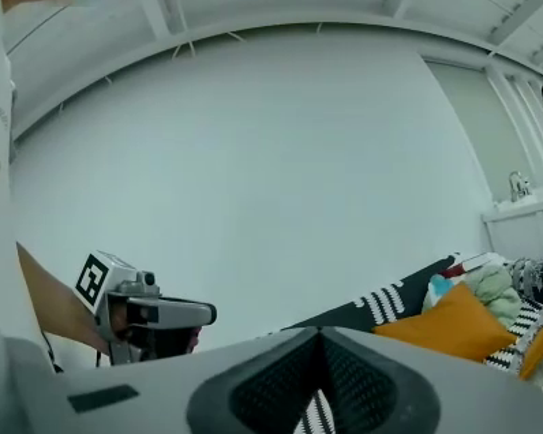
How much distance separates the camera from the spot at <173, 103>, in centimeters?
129.1 centimeters.
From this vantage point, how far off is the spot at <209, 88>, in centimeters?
130.3 centimeters.
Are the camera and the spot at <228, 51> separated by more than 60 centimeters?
Yes.
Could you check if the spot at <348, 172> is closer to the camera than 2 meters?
Yes.
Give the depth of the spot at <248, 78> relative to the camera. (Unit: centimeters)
130.6 centimeters.
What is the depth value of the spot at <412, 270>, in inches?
39.9 inches.
